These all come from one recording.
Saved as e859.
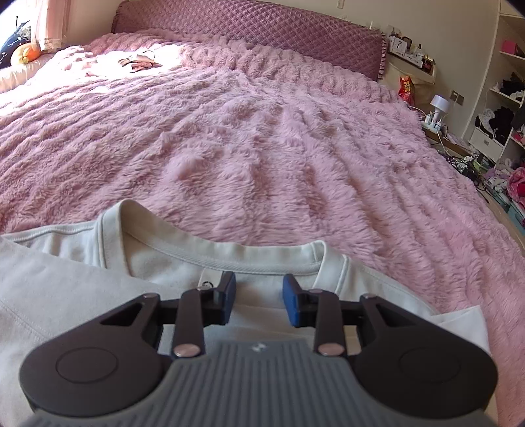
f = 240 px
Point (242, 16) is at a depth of 1.19 metres.
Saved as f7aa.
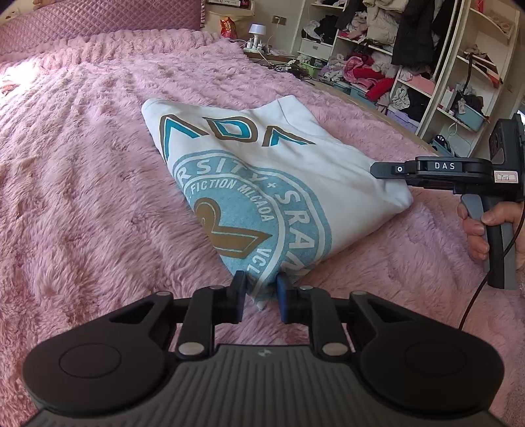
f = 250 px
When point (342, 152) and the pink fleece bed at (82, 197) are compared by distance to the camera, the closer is the pink fleece bed at (82, 197).
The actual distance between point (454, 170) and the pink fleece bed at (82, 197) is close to 0.36 metres.
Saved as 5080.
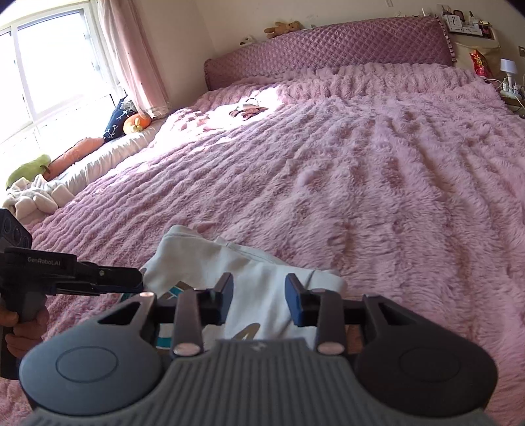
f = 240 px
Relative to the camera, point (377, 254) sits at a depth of 0.22 metres.
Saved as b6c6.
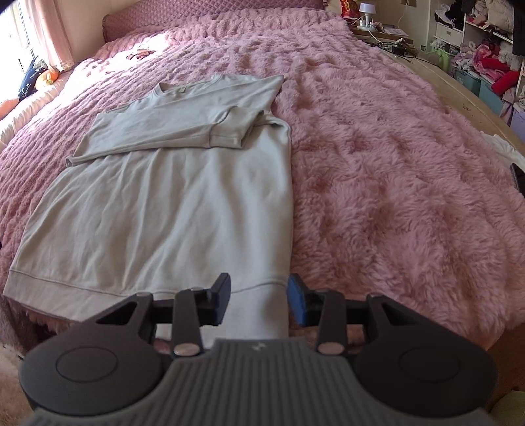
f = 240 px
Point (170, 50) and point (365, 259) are 1.60 metres apart.
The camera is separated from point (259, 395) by 0.04 metres.
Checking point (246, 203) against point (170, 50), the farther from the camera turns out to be point (170, 50).
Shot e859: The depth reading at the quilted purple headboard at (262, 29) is 1.23 metres.
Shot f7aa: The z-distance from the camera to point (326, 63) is 2.15 metres.
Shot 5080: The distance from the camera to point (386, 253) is 0.22 metres.
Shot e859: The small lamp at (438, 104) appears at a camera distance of 0.89 metres.
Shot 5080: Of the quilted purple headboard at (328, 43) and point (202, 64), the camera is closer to the quilted purple headboard at (328, 43).
